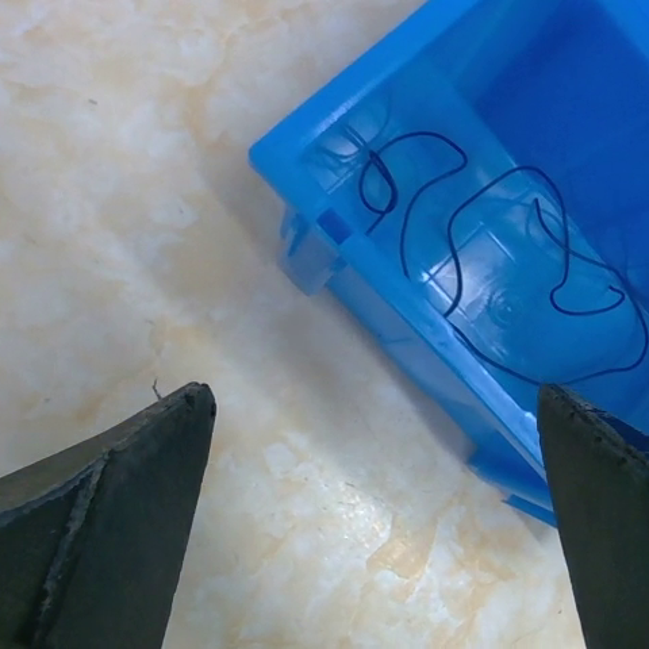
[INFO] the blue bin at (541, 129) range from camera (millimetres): 289
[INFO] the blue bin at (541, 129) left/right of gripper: right
